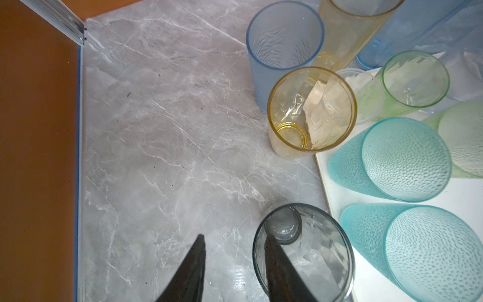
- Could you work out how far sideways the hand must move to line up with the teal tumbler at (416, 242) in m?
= right 0.167
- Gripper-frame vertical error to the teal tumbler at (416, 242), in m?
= down 0.054
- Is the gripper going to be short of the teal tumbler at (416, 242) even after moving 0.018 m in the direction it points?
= Yes
